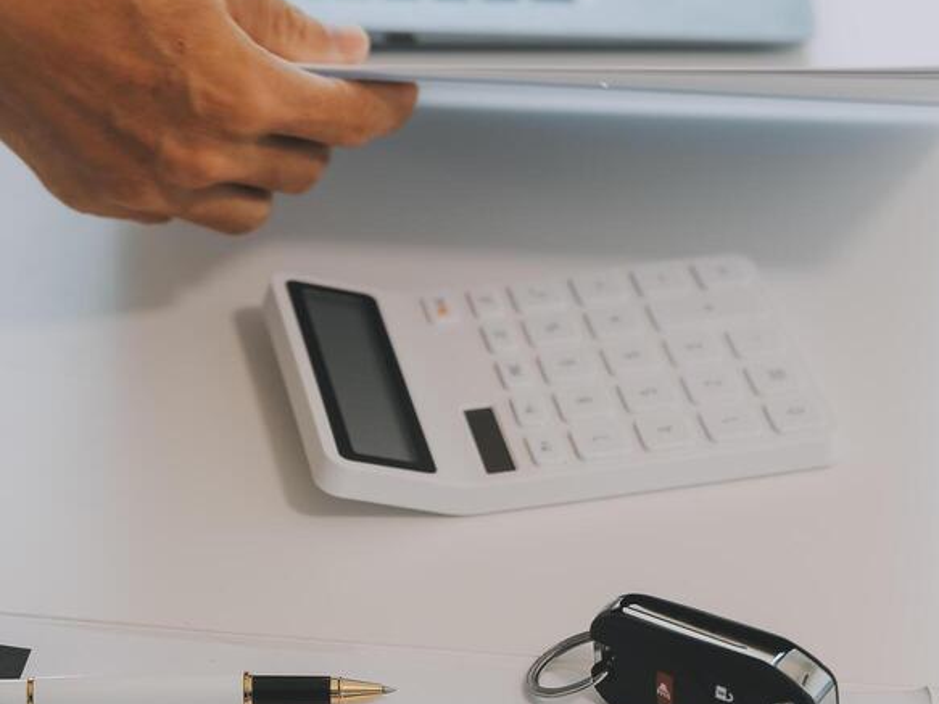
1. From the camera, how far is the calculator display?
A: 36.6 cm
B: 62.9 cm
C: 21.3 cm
B
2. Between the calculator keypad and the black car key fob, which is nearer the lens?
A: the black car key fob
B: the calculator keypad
A
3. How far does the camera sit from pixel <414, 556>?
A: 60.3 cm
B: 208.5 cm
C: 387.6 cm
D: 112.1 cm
A
